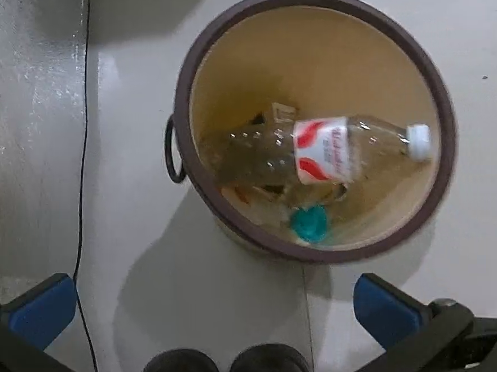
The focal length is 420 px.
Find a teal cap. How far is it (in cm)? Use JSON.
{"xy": [309, 224], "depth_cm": 50.9}
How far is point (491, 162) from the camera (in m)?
0.600
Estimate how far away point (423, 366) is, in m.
0.068
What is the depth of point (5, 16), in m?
0.293
